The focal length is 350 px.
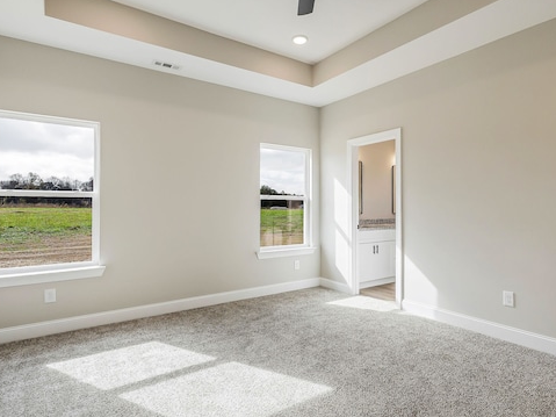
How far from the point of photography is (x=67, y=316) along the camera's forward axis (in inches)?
141

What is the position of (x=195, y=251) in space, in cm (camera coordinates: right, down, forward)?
(-97, 51, 429)

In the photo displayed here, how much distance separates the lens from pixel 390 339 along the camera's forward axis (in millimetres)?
3143

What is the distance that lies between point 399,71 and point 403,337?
2.79m

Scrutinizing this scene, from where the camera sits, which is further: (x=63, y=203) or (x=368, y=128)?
(x=368, y=128)

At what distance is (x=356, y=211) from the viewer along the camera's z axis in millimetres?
4775

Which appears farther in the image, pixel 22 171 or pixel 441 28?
pixel 22 171

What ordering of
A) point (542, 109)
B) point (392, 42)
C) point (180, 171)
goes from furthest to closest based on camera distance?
point (180, 171) > point (392, 42) > point (542, 109)

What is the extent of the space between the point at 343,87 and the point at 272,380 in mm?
3434

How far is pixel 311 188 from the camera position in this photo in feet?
17.1

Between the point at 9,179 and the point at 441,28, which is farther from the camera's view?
the point at 9,179

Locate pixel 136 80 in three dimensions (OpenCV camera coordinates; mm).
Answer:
(-1515, -1378, 3905)

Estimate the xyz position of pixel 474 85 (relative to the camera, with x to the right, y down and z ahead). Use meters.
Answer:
(1.88, -1.18, 3.25)

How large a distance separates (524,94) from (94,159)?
162 inches

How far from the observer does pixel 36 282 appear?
3.42 m

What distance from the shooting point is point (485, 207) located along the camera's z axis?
10.4ft

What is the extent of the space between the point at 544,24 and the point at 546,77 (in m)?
0.43

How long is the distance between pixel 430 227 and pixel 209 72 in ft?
9.78

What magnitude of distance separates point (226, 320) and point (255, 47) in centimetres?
301

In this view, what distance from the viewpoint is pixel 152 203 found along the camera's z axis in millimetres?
3995

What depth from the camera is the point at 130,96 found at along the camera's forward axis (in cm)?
388

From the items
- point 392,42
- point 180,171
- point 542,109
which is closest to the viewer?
point 542,109

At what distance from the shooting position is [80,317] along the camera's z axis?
3615mm
